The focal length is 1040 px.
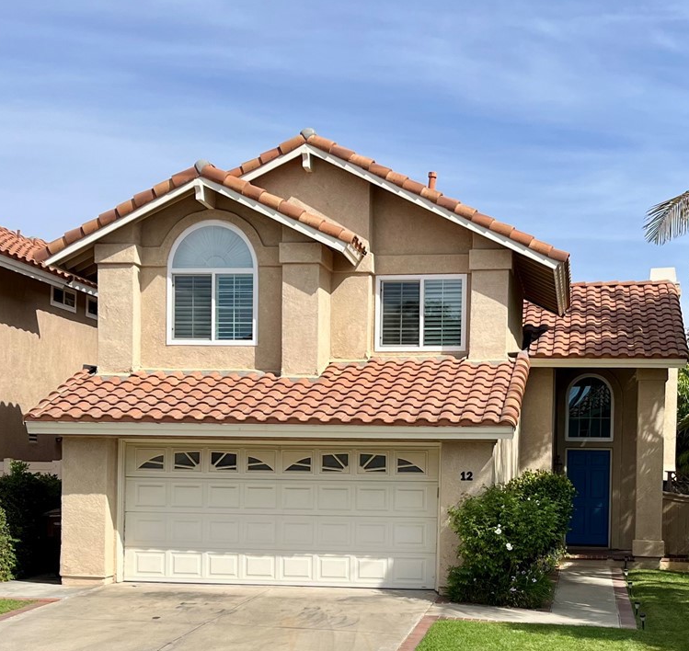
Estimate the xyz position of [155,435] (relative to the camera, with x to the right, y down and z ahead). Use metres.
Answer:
(-2.89, 1.69, 15.93)

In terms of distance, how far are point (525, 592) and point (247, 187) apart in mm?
7559

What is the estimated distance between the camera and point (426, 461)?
52.4ft

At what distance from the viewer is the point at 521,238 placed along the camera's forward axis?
54.5ft

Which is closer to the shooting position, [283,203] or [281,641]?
[281,641]

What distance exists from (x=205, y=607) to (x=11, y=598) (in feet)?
9.86

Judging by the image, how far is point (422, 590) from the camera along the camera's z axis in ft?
51.6

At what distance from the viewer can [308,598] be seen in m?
15.1

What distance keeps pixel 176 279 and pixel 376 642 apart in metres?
7.55

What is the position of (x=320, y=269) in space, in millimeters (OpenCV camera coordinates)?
(-385, -898, 16723)

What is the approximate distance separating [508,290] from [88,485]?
7398mm

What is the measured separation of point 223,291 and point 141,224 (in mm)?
1796

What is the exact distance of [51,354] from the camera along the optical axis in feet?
70.9

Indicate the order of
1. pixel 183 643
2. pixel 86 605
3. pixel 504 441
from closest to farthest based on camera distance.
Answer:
pixel 183 643 → pixel 86 605 → pixel 504 441

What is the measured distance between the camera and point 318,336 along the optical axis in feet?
54.7

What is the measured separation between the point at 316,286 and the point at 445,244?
2428mm

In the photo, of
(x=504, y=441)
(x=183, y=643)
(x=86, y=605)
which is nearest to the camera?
(x=183, y=643)

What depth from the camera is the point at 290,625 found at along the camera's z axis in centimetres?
1320

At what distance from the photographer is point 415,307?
17.5m

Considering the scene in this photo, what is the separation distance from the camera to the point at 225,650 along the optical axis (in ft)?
39.1

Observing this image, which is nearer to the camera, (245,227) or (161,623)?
(161,623)

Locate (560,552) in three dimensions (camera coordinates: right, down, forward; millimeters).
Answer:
(3406, 3573, 16212)

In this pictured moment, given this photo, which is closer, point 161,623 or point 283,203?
point 161,623
